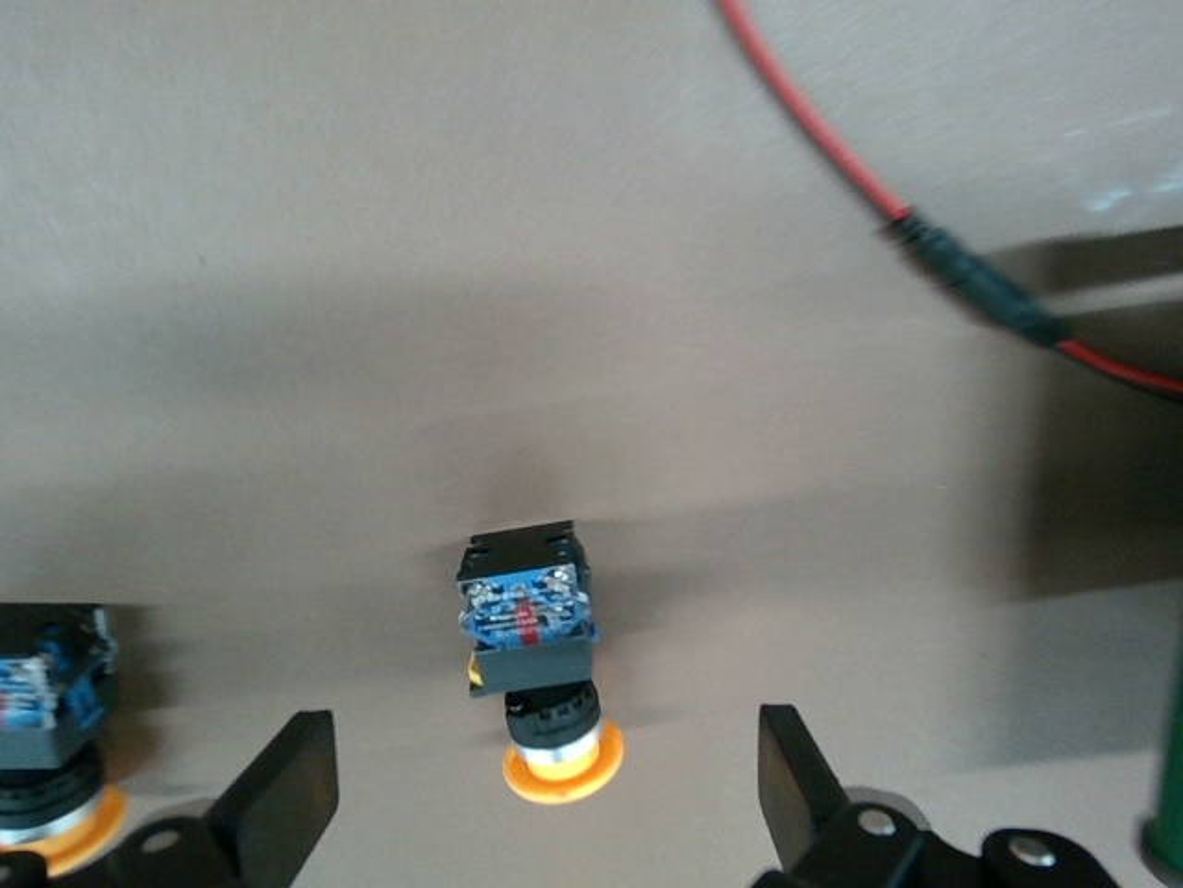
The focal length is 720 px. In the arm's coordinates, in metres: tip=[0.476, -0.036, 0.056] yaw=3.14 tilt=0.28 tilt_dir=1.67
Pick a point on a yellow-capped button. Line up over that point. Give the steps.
Yellow-capped button: pixel (533, 639)
Spot straight below the gripper: (556, 622)
Gap right in the picture ≈ -0.006 m
Gap up in the picture ≈ -0.005 m
Picture right, in the arm's axes = (cos(yaw), sin(yaw)) = (cos(3.14), sin(3.14)) = (-1.000, 0.002)
Picture up, in the arm's axes = (-sin(yaw), cos(yaw)) = (-0.002, -1.000)
Move = gap right * picture right + gap up * picture up = -0.006 * (-1.000, 0.002) + (-0.005) * (-0.002, -1.000) = (0.006, 0.005) m
Target = tip + move = (0.476, -0.036) + (0.006, 0.005) = (0.482, -0.031) m
Length of the move = sqrt(0.006^2 + 0.005^2) = 0.008 m
Lined up already (within 0.02 m)? 0.008 < 0.02, so yes
